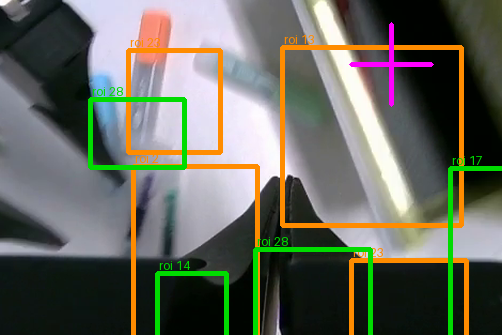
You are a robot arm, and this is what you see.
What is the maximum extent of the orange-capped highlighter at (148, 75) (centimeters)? around 11.2 cm
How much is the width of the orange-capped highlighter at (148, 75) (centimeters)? around 2.5 cm
